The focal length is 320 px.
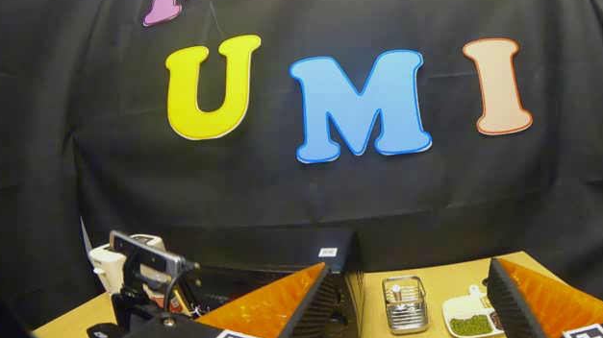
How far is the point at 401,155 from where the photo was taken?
730 mm

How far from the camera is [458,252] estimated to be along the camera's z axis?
0.704m

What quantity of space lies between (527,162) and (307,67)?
0.650m

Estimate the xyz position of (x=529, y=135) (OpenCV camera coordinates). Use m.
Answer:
(0.579, -0.089, 0.637)

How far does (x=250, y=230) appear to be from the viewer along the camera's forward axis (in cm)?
83.4

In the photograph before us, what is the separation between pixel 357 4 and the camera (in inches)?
29.14

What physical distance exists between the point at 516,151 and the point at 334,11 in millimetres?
663

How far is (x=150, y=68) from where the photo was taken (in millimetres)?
894

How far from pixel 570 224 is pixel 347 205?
0.620 metres

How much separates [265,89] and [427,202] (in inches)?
20.95

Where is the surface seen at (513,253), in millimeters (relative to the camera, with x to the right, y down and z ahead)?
(532, 278, 655)

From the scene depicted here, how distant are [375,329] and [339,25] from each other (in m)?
0.815

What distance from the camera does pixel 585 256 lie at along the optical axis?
56.3 centimetres

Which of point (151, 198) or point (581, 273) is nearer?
point (581, 273)

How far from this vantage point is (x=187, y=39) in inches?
34.05

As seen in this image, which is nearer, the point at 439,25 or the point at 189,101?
the point at 439,25

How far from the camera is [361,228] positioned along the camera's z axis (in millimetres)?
763

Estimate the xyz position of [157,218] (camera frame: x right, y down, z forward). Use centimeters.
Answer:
(-47.6, 18.3, 91.5)

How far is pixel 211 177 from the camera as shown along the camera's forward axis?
85.6 centimetres

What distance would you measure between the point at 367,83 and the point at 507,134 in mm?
395

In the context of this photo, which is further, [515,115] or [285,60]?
[285,60]
